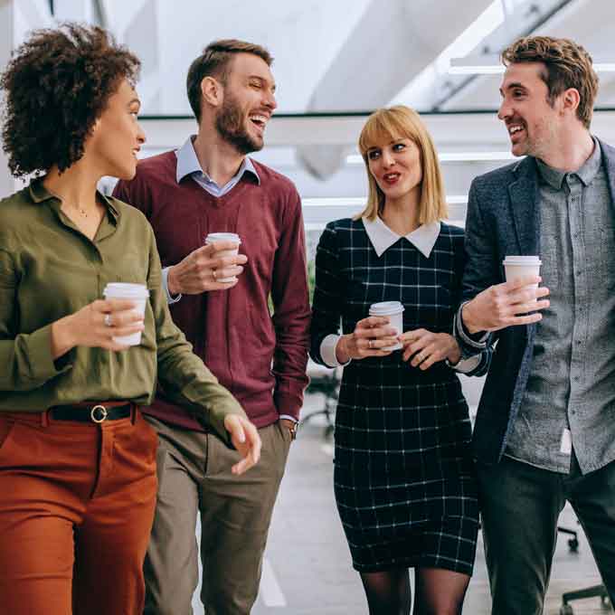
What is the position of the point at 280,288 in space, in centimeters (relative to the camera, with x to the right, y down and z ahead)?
(-8, -6, 254)

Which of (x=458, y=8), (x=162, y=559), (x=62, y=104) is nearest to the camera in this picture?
(x=62, y=104)

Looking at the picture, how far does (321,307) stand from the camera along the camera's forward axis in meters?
2.53

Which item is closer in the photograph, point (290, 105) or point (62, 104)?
point (62, 104)

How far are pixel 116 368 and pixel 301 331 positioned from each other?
88cm

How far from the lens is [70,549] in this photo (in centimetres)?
170

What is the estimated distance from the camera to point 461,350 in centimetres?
227

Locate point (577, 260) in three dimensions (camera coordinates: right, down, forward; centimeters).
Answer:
(69, -12, 221)

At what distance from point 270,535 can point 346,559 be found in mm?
782

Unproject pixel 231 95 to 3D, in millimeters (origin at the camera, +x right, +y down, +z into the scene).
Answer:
(-218, -606, 2488)

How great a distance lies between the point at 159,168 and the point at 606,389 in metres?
1.34

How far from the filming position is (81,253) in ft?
5.71

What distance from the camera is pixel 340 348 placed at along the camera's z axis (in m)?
2.37

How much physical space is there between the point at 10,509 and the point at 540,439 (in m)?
1.28

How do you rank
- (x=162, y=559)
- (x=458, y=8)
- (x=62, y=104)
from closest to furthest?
(x=62, y=104)
(x=162, y=559)
(x=458, y=8)

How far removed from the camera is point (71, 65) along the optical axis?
1772 millimetres

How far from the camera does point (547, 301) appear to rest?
2051 mm

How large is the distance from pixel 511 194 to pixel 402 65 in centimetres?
363

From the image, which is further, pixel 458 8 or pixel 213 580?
pixel 458 8

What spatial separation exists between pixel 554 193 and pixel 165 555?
1373mm

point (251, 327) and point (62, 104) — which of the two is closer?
point (62, 104)

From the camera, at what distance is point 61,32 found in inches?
71.8

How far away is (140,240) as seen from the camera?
1921 mm
